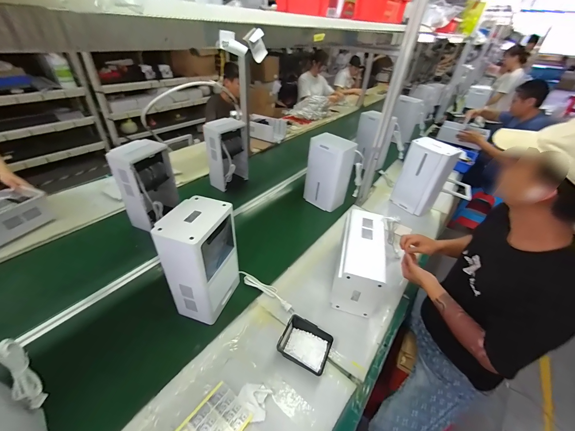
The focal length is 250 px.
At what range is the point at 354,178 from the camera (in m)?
1.340

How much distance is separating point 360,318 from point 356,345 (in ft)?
0.313

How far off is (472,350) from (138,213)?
1308 mm

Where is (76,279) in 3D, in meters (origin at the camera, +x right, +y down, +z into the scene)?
(-0.974, 0.298, 1.167)

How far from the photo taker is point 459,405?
0.788 meters

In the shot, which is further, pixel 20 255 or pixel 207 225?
pixel 20 255

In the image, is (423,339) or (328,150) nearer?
(423,339)

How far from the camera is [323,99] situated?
263.8cm

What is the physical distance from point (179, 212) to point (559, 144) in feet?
2.933

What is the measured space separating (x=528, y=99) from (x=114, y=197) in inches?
109.62

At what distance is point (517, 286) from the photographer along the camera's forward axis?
2.242 feet

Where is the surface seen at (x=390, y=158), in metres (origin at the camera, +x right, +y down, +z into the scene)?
(0.709, -0.393, 1.729)

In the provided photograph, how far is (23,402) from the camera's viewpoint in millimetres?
536

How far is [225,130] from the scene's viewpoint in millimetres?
1264

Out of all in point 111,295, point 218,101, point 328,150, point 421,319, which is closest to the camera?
point 111,295

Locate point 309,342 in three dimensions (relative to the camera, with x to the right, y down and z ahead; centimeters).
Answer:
(6.7, 38.2, 75.7)

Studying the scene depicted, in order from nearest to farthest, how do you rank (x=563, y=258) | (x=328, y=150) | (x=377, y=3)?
(x=563, y=258) < (x=377, y=3) < (x=328, y=150)

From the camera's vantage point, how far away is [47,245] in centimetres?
108.2

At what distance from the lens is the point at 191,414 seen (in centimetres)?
61.1

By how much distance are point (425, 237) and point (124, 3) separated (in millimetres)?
984

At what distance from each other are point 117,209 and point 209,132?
59.3 centimetres

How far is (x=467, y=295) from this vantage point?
2.611 ft

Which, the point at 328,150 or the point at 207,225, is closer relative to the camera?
the point at 207,225
